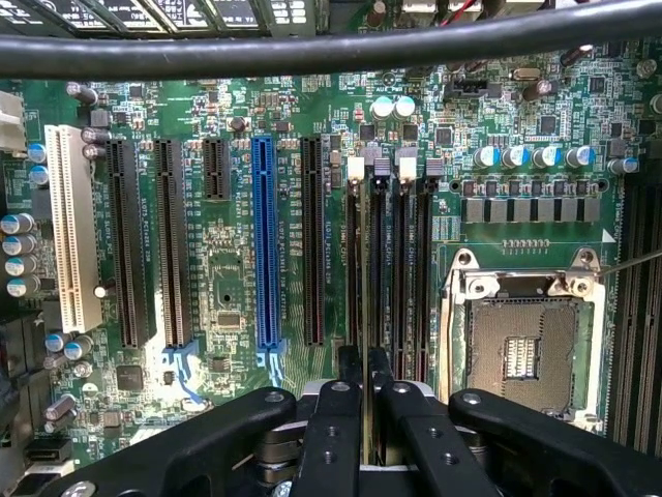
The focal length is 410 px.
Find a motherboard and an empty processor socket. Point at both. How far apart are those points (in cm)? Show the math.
Motherboard: pixel (228, 279), depth ~ 18.5 cm
Empty processor socket: pixel (522, 347), depth ~ 18.8 cm
Difference in the image plane ~ 14.0 cm
Depth difference = 18.8 - 18.5 = 0.3 cm
Straight-line distance = sqrt(difference in the image plane**2 + depth difference**2) = sqrt(14.0**2 + 0.3**2) = 14.0 cm
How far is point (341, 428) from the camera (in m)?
0.091
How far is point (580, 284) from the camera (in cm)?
18.1
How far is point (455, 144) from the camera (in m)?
0.178
